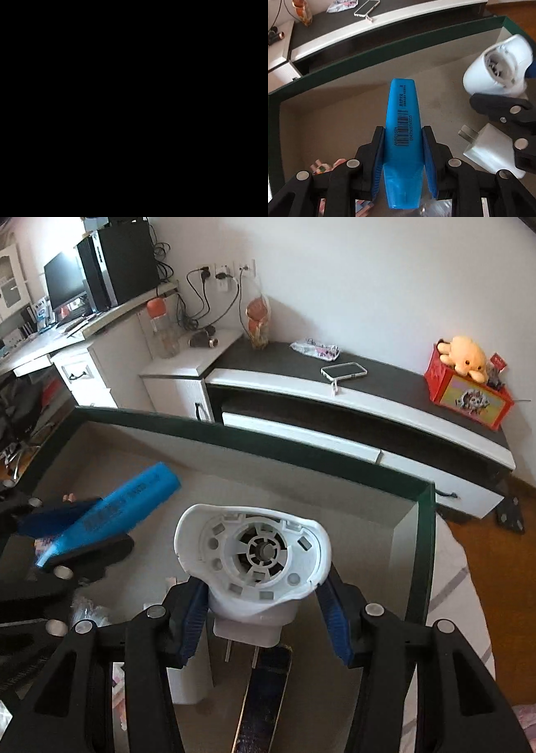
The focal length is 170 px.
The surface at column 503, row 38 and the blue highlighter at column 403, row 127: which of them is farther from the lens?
the surface at column 503, row 38

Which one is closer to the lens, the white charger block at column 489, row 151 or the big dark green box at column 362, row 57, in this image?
the white charger block

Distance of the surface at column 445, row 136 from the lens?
about 15.5cm

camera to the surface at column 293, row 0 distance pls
about 61.6cm

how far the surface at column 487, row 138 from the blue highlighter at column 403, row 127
about 6.2cm

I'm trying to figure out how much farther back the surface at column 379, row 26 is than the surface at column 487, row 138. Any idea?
about 60.3cm

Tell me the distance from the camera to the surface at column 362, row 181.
about 7.3cm

